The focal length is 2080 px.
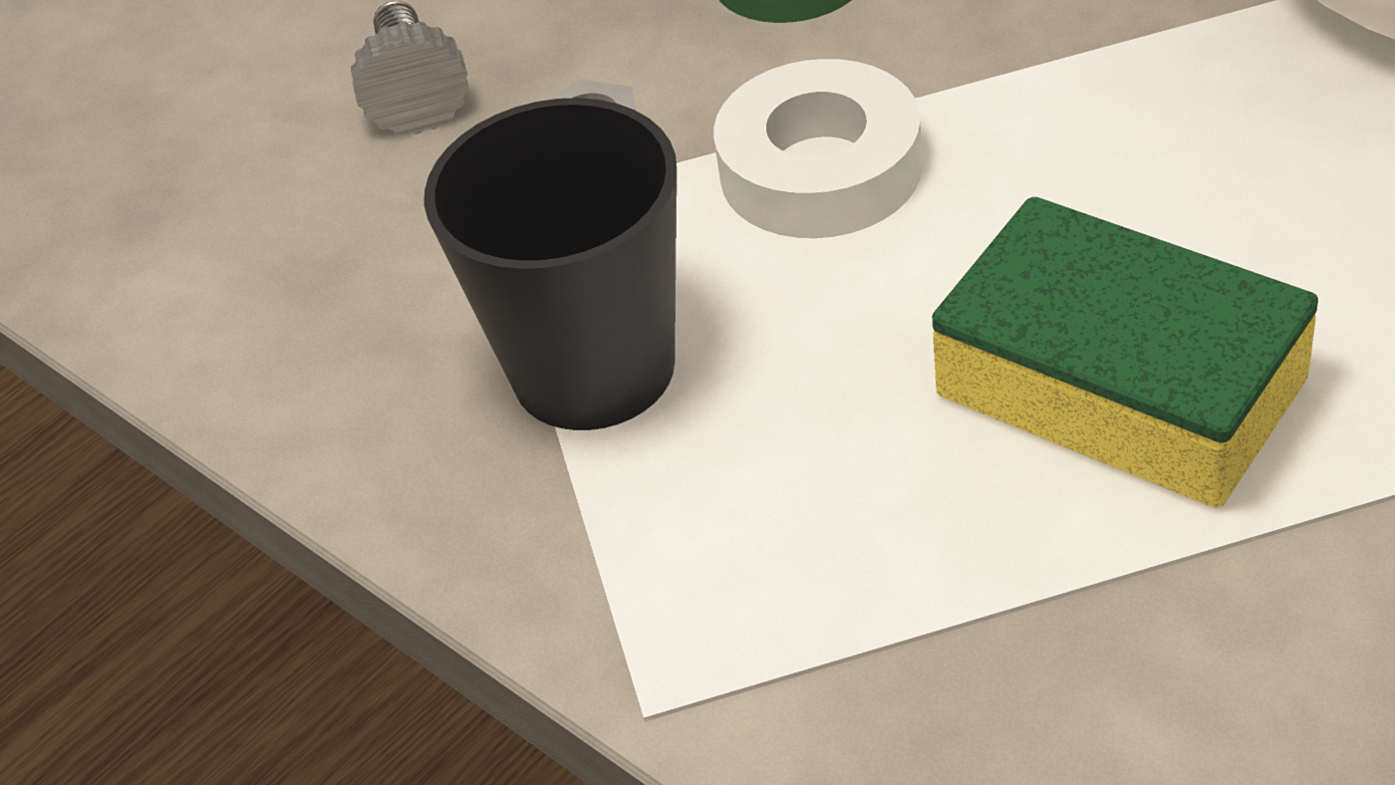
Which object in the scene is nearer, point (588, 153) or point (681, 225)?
point (588, 153)

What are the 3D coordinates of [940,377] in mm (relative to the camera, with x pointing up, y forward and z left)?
(4, 589, -69)

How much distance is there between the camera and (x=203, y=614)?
1.42m

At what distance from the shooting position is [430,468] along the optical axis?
60.5cm

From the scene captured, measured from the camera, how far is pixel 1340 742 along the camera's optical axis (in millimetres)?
507

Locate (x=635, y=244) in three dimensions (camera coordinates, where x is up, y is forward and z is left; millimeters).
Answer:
(39, 551, 16)

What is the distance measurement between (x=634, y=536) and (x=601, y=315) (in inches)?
2.46

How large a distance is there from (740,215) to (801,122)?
4.1cm

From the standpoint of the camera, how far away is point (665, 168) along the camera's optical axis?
569 mm

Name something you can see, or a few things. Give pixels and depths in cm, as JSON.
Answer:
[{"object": "sponge", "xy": [1125, 348], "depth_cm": 55.6}]

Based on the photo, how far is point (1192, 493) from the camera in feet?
1.83

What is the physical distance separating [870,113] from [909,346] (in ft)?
0.29

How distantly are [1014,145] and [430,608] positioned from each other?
0.799 ft

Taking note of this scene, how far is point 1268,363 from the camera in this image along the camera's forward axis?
0.55 meters

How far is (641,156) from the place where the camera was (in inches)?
23.11

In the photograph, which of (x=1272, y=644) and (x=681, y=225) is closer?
(x=1272, y=644)

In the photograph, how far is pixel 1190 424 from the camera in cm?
53.8

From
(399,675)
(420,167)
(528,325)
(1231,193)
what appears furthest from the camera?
(399,675)
